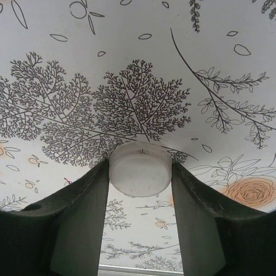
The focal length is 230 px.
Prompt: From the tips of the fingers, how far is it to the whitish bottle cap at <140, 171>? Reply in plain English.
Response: The Euclidean distance from the gripper fingertips to the whitish bottle cap at <140, 171> is 13 millimeters.

